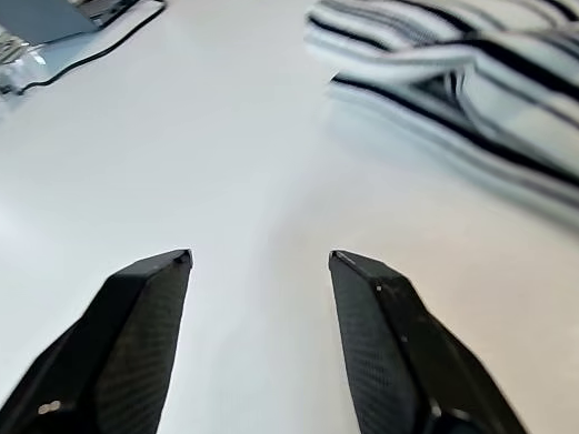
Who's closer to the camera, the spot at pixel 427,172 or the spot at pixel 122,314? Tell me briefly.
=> The closer one is the spot at pixel 122,314.
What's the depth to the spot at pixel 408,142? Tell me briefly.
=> Close to 0.146 m.
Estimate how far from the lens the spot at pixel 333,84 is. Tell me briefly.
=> Maybe 0.187 m.
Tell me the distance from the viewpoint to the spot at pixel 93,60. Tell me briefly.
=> About 0.458 m from the camera.
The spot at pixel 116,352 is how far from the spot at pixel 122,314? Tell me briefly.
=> Around 0.007 m.
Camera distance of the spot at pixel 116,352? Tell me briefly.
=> 0.054 m.
